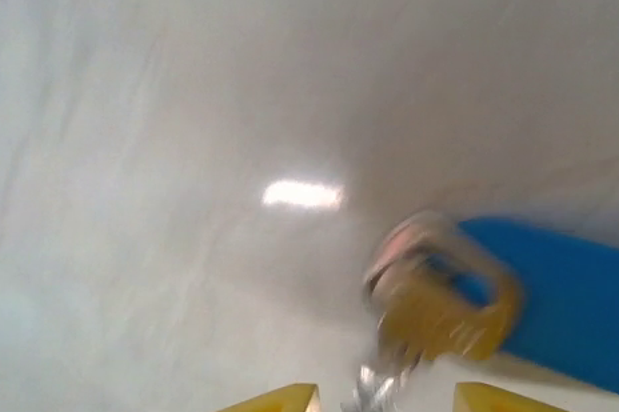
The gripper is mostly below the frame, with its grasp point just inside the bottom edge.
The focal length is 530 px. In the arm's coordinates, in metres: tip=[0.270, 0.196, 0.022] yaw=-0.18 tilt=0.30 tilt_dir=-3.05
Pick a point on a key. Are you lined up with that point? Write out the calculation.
Key: at (423, 315)
Where the gripper would land: (402, 361)
Offset right in the picture ≈ 0.005 m
Offset up in the picture ≈ 0.017 m
Picture right, in the arm's axes = (cos(yaw), sin(yaw)) = (cos(-0.18), sin(-0.18)) = (0.984, -0.179)
Picture up, in the arm's axes = (-sin(yaw), cos(yaw)) = (0.179, 0.984)
Move = offset right * picture right + offset up * picture up = 0.005 * (0.984, -0.179) + 0.017 * (0.179, 0.984) = (0.008, 0.016) m
Target = tip + move = (0.270, 0.196) + (0.008, 0.016) = (0.278, 0.212) m
Distance to move = sqrt(0.008^2 + 0.016^2) = 0.018 m
Lined up (within 0.02 m)? 0.018 < 0.02, so yes
